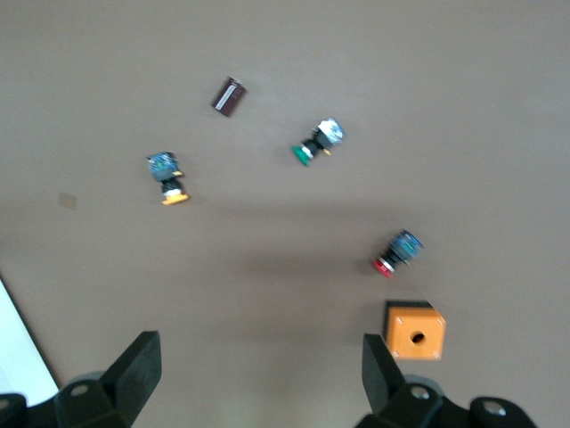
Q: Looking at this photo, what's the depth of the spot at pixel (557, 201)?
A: Approx. 56.2 centimeters.
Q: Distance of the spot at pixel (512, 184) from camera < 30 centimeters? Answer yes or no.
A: No.
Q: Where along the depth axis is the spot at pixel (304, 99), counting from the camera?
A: Approx. 53.4 centimeters.
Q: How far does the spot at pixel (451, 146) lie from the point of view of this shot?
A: Approx. 54.6 centimeters.
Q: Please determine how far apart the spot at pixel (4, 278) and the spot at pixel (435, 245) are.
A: Approx. 74.7 centimeters.
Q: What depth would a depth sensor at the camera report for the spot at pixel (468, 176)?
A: Approx. 55.5 centimeters.
